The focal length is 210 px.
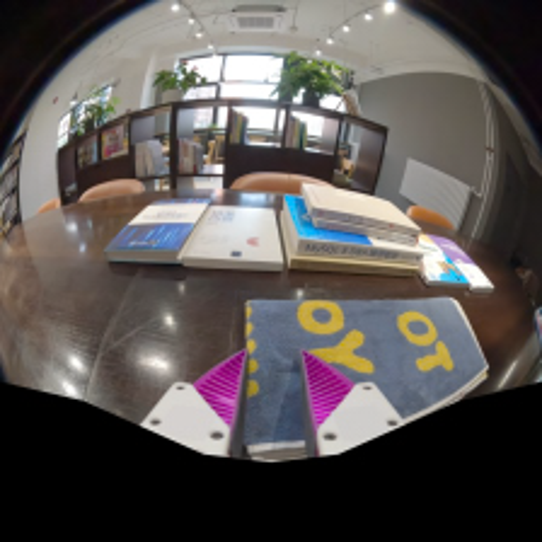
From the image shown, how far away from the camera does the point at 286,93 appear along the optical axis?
1.199 meters

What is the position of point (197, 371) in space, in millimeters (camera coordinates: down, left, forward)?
(97, 72, 179)

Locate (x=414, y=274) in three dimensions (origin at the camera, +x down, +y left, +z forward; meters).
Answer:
(0.008, -0.283, 0.348)

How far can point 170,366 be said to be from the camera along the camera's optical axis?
177 millimetres

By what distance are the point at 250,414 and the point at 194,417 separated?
79mm

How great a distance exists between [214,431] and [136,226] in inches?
15.49

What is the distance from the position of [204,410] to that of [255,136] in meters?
5.210

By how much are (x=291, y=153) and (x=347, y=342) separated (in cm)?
131.8

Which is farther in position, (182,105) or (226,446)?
(182,105)

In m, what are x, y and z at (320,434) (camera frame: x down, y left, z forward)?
(0.065, -0.019, 0.063)

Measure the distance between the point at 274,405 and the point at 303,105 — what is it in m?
1.529

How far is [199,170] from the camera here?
138.0cm

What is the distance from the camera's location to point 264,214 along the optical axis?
443 mm

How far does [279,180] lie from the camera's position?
2.255 ft

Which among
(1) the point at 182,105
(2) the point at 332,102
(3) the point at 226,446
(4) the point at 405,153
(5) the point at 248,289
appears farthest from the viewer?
(2) the point at 332,102

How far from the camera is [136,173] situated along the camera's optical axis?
129.5 centimetres

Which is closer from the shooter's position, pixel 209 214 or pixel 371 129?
pixel 209 214

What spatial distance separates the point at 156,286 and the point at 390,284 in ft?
1.207

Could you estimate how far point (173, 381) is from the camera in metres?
0.165

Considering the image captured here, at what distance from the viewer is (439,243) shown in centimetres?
49.1

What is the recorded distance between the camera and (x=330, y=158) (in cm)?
123.0

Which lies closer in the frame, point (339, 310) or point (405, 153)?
point (339, 310)

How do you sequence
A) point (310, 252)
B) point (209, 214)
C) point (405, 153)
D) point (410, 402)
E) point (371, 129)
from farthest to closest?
point (405, 153), point (371, 129), point (209, 214), point (310, 252), point (410, 402)
